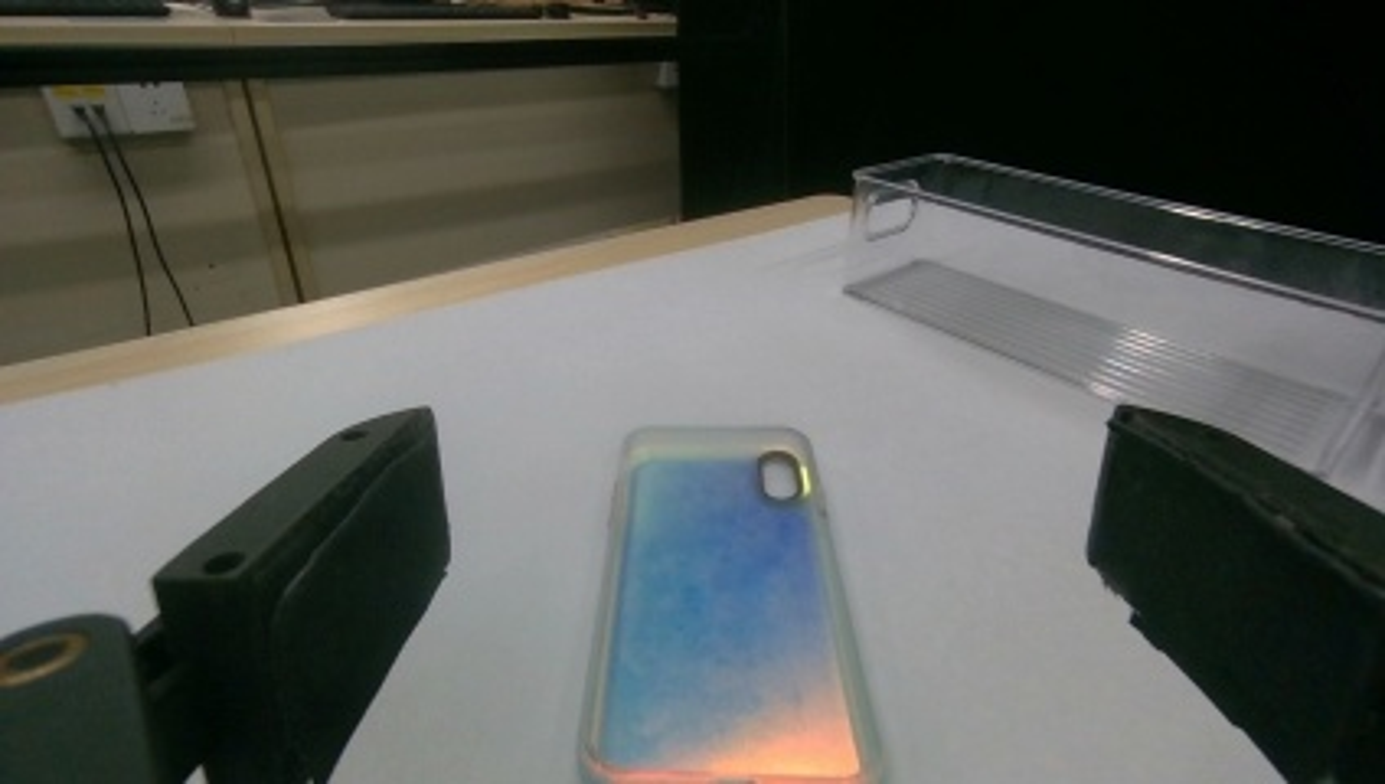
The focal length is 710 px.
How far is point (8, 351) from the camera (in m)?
1.102
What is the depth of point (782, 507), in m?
0.259
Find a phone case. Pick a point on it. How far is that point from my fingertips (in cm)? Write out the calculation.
Where the fingertips would meet: at (754, 439), depth: about 11.4 cm
Phone case: at (730, 700), depth: about 19.1 cm
Ahead = object depth - fingertip depth = 19.1 - 11.4 = 7.7 cm
Right of the fingertips: about 0.0 cm
Down from the fingertips: about 7.6 cm
Distance = sqrt(ahead^2 + right^2 + down^2) = sqrt(7.7^2 + 0.0^2 + 7.6^2) = 10.8 cm
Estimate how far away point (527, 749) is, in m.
0.178
